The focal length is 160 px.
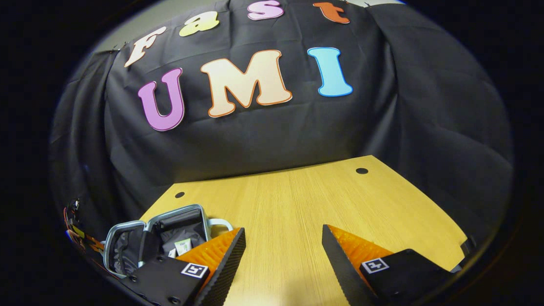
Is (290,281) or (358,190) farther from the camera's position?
(358,190)

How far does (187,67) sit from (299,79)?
0.532 metres

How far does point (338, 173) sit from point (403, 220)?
38.2cm

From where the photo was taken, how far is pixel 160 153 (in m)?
0.687

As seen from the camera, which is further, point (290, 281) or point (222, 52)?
point (222, 52)

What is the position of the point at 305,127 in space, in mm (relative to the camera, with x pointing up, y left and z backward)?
(132, -148, -678)

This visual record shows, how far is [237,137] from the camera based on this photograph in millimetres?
682

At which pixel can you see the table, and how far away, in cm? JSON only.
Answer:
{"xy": [310, 202], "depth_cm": 48.8}

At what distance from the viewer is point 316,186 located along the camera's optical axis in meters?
0.570

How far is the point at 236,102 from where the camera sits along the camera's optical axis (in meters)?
0.628

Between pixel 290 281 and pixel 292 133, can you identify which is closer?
pixel 290 281

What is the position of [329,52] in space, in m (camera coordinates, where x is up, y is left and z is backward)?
(0.560, -0.262, -0.562)

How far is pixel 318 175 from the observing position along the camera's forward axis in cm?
64.9

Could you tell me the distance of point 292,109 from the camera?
2.125 feet

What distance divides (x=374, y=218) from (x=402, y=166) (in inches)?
23.56

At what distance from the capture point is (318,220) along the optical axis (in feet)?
1.307

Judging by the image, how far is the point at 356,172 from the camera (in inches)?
23.91

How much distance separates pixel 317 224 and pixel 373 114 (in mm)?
673
